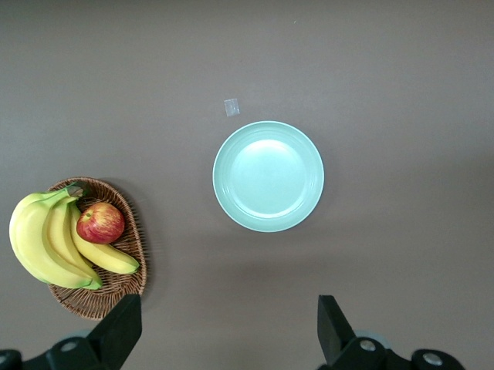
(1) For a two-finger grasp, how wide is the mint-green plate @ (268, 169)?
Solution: 19.6 cm
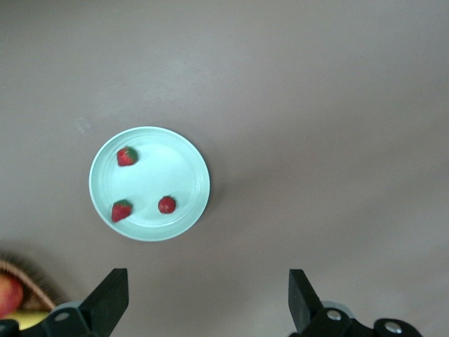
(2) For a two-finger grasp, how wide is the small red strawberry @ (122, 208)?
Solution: 3.5 cm
